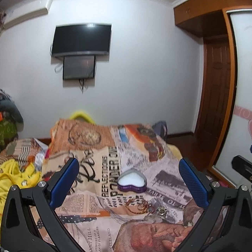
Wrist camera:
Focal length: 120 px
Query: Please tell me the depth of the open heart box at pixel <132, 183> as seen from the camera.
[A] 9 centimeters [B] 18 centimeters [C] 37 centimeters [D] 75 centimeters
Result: [C]
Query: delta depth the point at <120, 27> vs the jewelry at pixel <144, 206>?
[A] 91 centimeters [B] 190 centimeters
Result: [A]
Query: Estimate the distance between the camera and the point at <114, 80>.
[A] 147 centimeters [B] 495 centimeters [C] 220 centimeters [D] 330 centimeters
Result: [A]
